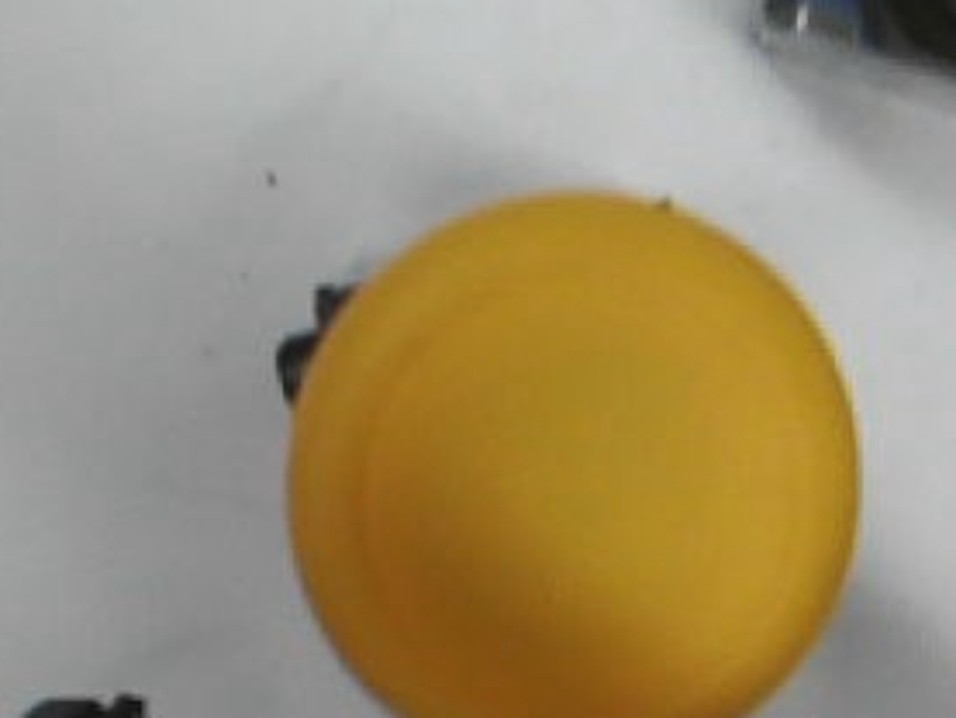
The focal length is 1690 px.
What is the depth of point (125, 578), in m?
0.183
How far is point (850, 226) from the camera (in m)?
0.185
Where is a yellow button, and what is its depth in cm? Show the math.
Position in the image: (574, 460)
Edge pixels: (291, 483), (857, 483)
Size in the image = 857 − 291 = 566 px
Physical size ≈ 3.7 cm
Distance from the camera = focal length × physical size / size in the image = 1690 × 3.7 / 566 = 11.0 cm
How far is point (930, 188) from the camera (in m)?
0.185
